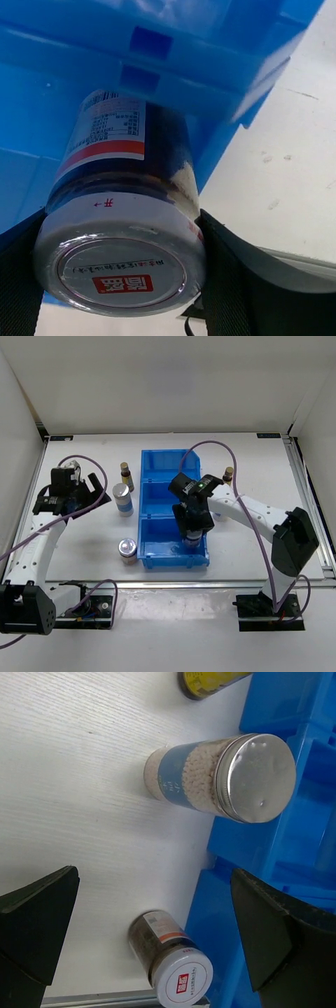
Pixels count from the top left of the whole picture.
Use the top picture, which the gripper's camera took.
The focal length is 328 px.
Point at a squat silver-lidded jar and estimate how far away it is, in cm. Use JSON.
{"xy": [122, 223], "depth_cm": 9.7}
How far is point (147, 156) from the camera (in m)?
0.118
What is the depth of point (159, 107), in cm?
14.1
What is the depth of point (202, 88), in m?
0.095
